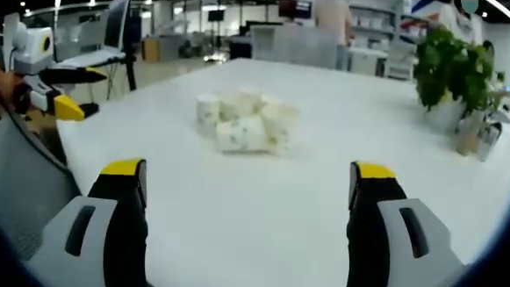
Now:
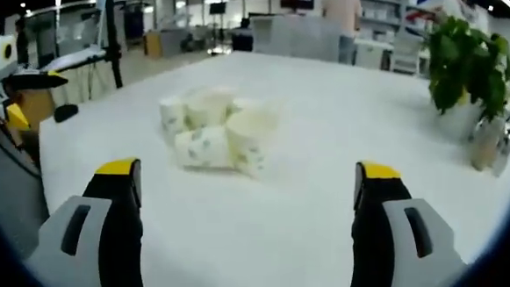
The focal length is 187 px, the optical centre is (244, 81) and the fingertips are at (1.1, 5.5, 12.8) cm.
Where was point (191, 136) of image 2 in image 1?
[231, 125]
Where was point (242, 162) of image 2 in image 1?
[272, 144]
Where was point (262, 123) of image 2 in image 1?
[288, 112]
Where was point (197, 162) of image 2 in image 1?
[236, 146]
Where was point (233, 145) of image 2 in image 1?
[267, 129]
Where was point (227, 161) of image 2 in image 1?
[261, 144]
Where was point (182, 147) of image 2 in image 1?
[222, 134]
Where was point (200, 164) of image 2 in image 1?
[238, 148]
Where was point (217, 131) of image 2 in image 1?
[252, 120]
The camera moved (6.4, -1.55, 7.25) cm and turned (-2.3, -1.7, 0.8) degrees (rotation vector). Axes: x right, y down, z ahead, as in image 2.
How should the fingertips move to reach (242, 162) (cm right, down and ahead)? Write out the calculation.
Match in image 1: (272, 144)
Lens distortion: too large to triangulate
Depth by eye ~ 24.5 cm
Right of the camera ~ -0.3 cm
Down from the camera ~ 11.5 cm
Offset = (right, down, depth) - fingertips = (-0.3, 11.5, 24.5) - (1.1, 5.5, 12.8) = (-1.4, 6.0, 11.7) cm
Would closing now pinch that exact spot? no
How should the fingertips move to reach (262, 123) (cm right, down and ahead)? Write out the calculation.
Match in image 1: (288, 112)
Lens distortion: too large to triangulate
Depth by eye ~ 25.1 cm
Right of the camera ~ 2.4 cm
Down from the camera ~ 5.8 cm
Offset = (right, down, depth) - fingertips = (2.4, 5.8, 25.1) - (1.1, 5.5, 12.8) = (1.3, 0.3, 12.3) cm
Would closing now pinch that exact spot? no
